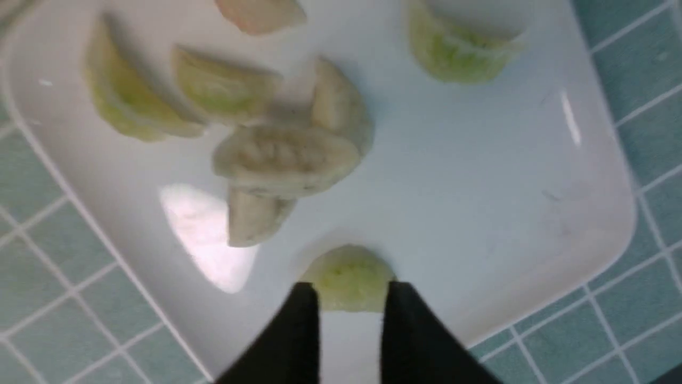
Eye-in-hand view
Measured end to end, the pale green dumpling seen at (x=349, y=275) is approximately 0.048 meters.
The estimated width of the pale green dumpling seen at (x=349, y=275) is 0.034 meters.
